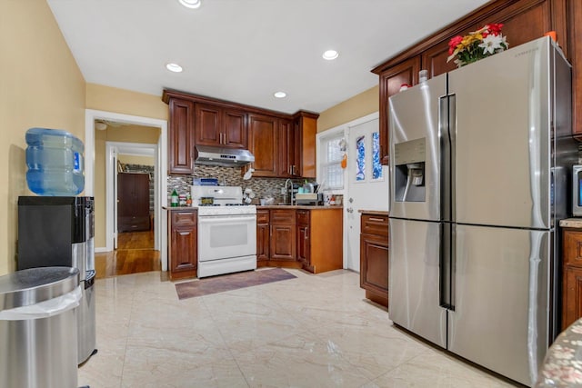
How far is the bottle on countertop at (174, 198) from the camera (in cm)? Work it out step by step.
Edges: (174, 188), (174, 206)
True size ≈ 24.6 cm
Apparent size = 206 − 188 = 18 px
Focal length ≈ 270 px
Distance = focal length × true size ÷ apparent size = 270 × 24.6 ÷ 18 = 369.0 cm
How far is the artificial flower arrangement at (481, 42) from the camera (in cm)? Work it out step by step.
Edges: (446, 58), (506, 36)
True size ≈ 39.8 cm
Apparent size = √((506 − 446)² + (58 − 36)²) = 64 px
Distance = focal length × true size ÷ apparent size = 270 × 39.8 ÷ 64 = 167.9 cm
